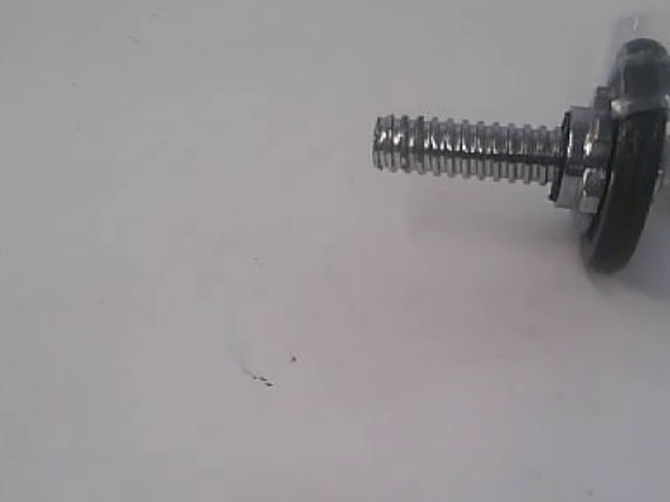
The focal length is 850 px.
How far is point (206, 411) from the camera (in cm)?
30.9
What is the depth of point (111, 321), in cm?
34.4
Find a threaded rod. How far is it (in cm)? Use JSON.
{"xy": [416, 146], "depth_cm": 35.7}
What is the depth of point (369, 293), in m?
0.357
